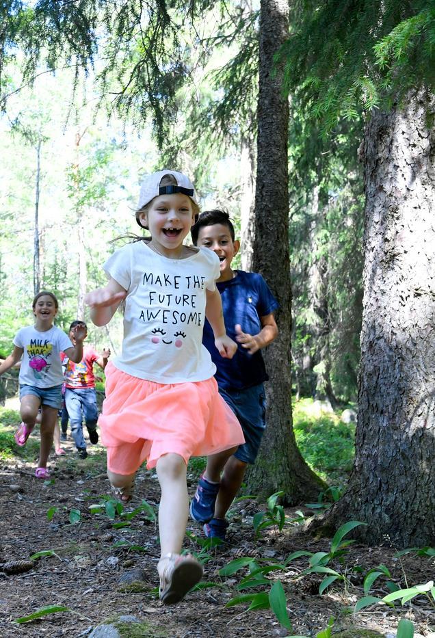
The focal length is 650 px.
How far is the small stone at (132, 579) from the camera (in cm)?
360.2
